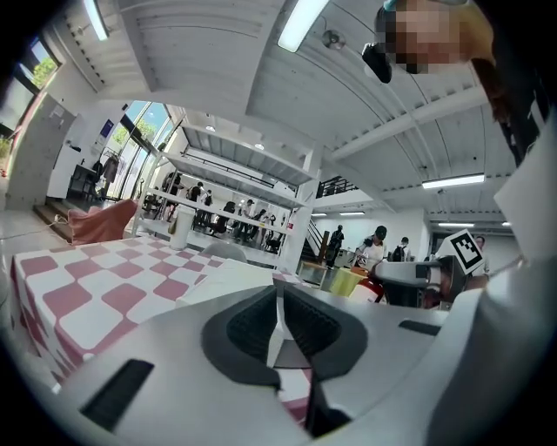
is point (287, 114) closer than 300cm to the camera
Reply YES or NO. YES
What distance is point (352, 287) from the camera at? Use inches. 54.7in
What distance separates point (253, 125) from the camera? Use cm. 192.3cm
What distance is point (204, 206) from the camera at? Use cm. 128.2cm
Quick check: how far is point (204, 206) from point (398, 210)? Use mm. 5289mm
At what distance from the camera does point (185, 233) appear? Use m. 0.497m
